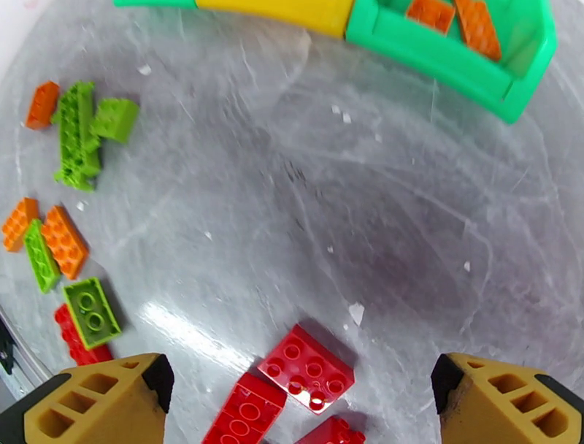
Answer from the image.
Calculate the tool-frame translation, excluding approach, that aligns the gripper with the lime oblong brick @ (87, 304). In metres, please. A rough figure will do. Shift 0.16 m left and 0.05 m down.
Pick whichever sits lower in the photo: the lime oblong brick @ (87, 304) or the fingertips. In the photo, the fingertips appear lower than the lime oblong brick @ (87, 304).
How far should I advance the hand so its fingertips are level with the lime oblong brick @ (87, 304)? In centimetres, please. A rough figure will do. About 7 cm, forward only.
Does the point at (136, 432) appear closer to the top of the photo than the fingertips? No.
